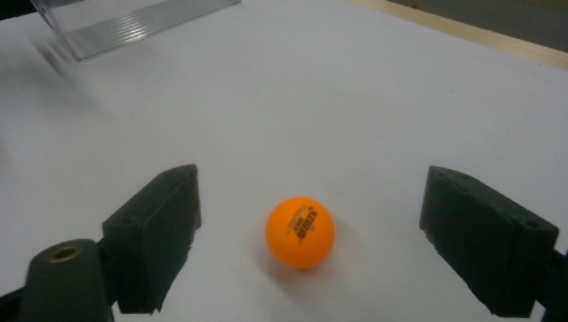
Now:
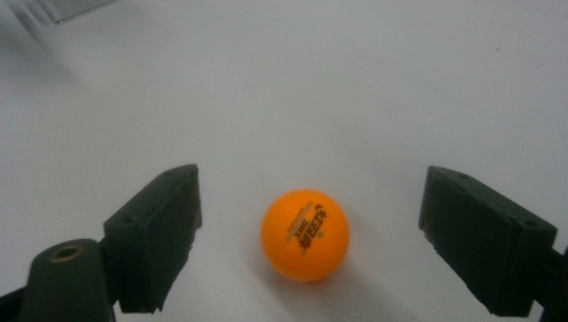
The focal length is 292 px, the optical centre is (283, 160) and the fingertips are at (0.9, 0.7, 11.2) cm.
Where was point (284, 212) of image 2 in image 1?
[285, 213]
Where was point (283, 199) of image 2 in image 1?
[283, 203]
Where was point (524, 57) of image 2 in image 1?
[474, 98]
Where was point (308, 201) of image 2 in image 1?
[303, 204]
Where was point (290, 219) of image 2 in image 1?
[289, 217]
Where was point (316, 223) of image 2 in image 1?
[309, 220]
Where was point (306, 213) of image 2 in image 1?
[301, 213]
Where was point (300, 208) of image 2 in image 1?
[297, 209]
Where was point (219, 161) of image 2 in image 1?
[222, 175]
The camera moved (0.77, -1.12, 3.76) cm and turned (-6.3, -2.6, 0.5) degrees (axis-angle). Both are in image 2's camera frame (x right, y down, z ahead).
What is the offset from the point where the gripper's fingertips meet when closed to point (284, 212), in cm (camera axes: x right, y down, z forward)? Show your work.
In image 1: (285, 213)
Lens distortion: small
Without the rotation = (285, 213) rotated by (6.3, 2.6, -0.5) degrees = (298, 180)
Disparity in y = 180 - 212 = -32 px
Pixels from centre = 180 - 160 = 20 px
Depth = (focal length × move down - pixels from centre × move ahead) / disparity = (292 × (-1.12) - 20 × 3.76) / (-32) = (-327.04 - 75.2) / (-32) = -402.24 / (-32) = 12.6 cm
Right of the camera = (x - centre x) × depth / focal length = (284 - 283) × 12.6 / 292 = 0.0 cm
Down from the camera = (y - centre y) × depth / focal length = (212 - 160) × 12.6 / 292 = 2.2 cm
Offset = (right, down, depth) - fingertips = (0.0, 2.2, 12.6) - (0.9, 0.7, 11.2) = (-0.9, 1.5, 1.4) cm
Between the fingers? no
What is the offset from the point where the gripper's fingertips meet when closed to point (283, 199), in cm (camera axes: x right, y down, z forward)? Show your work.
In image 1: (283, 203)
Lens distortion: small
Without the rotation = (283, 203) rotated by (6.3, 2.6, -0.5) degrees = (296, 171)
Disparity in y = 171 - 199 = -28 px
Pixels from centre = 171 - 160 = 11 px
Depth = (focal length × move down - pixels from centre × move ahead) / disparity = (292 × (-1.12) - 11 × 3.76) / (-28) = (-327.04 - 41.36) / (-28) = -368.4 / (-28) = 13.2 cm
Right of the camera = (x - centre x) × depth / focal length = (283 - 283) × 13.2 / 292 = 0.0 cm
Down from the camera = (y - centre y) × depth / focal length = (199 - 160) × 13.2 / 292 = 1.8 cm
Offset = (right, down, depth) - fingertips = (0.0, 1.8, 13.2) - (0.9, 0.7, 11.2) = (-0.9, 1.1, 2.0) cm
Between the fingers? maybe
